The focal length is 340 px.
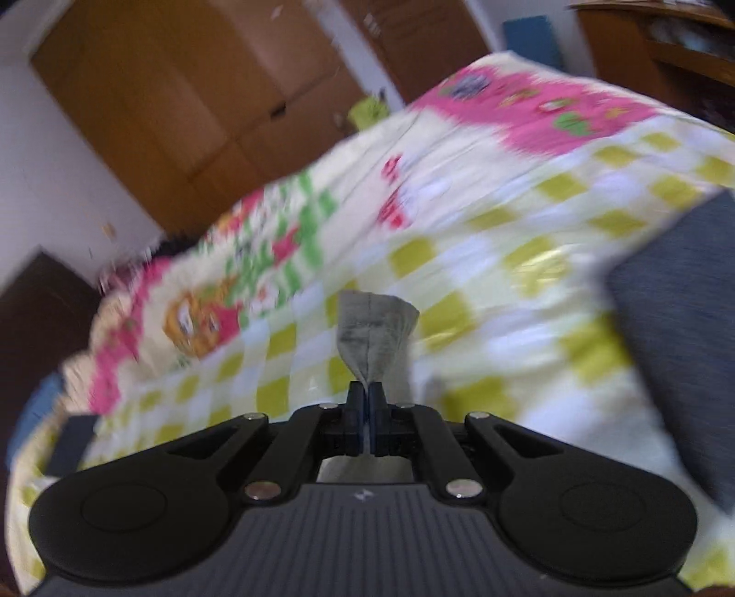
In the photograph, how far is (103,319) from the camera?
107.8 cm

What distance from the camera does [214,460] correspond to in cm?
6.4

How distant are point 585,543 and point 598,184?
0.436 meters

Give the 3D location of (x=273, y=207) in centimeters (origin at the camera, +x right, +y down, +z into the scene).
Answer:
(-24.5, -27.2, 88.8)

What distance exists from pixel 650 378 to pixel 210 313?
2.300 ft

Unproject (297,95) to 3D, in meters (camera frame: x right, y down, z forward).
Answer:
(-0.383, -1.248, 1.724)

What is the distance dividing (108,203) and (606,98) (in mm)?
2453

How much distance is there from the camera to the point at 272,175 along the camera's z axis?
6.611 feet

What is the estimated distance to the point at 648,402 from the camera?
17.7 cm

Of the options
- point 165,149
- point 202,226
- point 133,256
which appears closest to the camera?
point 133,256

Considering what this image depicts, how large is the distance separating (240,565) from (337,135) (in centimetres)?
219.1

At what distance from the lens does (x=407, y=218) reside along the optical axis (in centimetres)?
49.1

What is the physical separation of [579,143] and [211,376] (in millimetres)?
706

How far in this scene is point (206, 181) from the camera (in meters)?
1.954

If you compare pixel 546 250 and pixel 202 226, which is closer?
pixel 546 250

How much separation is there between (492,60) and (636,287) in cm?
110.4

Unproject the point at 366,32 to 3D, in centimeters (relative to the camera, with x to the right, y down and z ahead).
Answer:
(2.6, -200.4, 191.3)

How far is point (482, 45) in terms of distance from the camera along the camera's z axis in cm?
201.9

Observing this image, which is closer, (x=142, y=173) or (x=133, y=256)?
(x=133, y=256)

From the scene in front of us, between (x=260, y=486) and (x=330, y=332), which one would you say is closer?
(x=260, y=486)

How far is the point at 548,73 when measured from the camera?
66.0 cm

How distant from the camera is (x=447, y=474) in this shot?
0.060m

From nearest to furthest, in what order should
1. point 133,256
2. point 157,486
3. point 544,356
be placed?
point 157,486, point 544,356, point 133,256
